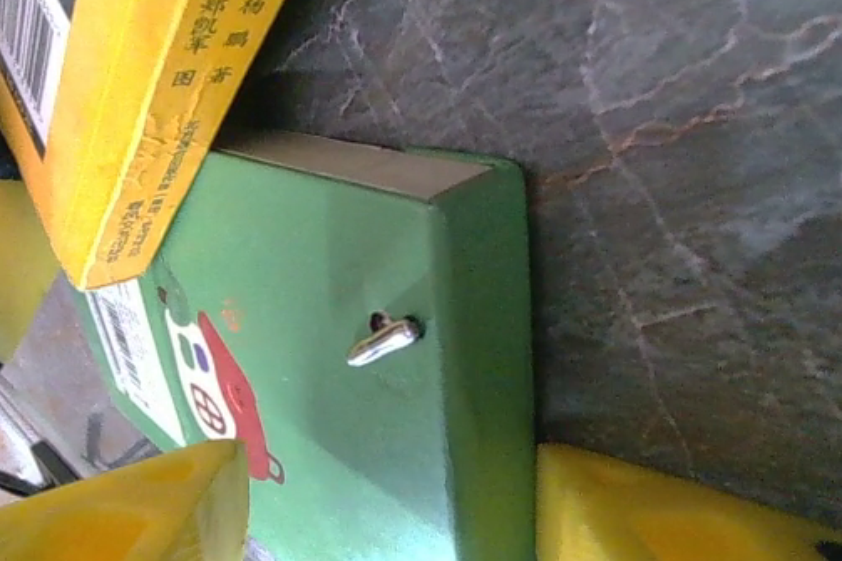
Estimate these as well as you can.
Input: What depth does the camera see the orange-yellow book seen at [99, 14] at (cm)? Round it.
Output: 8
Input: What is the up/down distance the TCP must travel in the tool frame to align with the orange-yellow book seen at [99, 14] (cm)? Round it.
Output: 6 up
Input: What's the camera's distance to the small green book seen at [382, 382] (cm)? Round it.
Output: 8
Input: How far does the orange-yellow book seen at [99, 14] sit to either side of the jaws (cm)? Round it.
Output: 4 to the left
Input: what correction lines the end effector up with the small green book seen at [382, 382]? horizontal and vertical
Measure in cm. Round it.
Output: 0 to the left; 2 up
